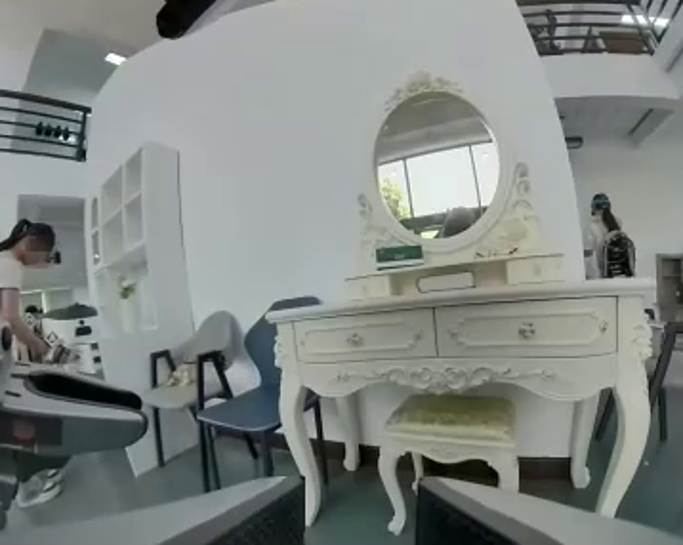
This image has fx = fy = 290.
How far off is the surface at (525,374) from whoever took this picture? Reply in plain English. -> 0.393 metres, roughly.
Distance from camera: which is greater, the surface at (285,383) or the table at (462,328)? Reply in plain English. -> The surface at (285,383), by depth.
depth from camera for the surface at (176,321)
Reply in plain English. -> Somewhere near 1.269 metres.
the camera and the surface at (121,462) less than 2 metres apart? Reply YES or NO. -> YES
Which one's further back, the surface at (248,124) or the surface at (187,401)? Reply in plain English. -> The surface at (248,124) is more distant.
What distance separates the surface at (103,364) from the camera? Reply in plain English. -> Approximately 0.999 metres.
